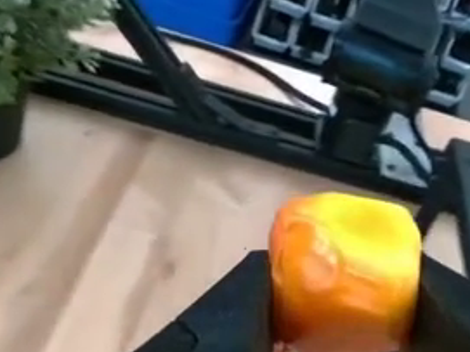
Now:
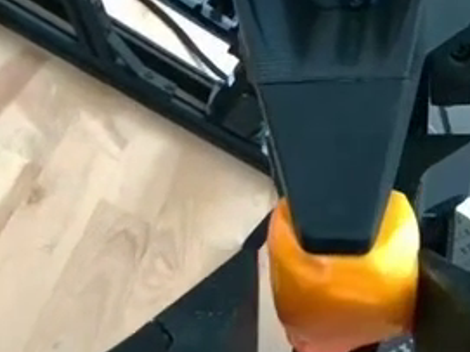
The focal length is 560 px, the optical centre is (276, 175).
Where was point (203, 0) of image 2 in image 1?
[291, 42]
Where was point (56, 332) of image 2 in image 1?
out of view
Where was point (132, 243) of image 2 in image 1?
hidden
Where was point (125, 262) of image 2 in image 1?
hidden
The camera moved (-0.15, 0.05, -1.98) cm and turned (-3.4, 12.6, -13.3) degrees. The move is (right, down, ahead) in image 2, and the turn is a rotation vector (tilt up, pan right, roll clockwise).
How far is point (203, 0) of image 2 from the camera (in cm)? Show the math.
In image 1: (291, 42)
Lens distortion: small
Without the rotation = (291, 42) rotated by (3.4, -12.6, 13.3) degrees = (202, -3)
Disparity in y = -3 - 0 = -3 px, too small to triangulate
Depth ≈ 218.9 cm
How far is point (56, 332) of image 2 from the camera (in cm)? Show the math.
In image 1: out of view, so can't triangulate
Depth ≈ 34.1 cm
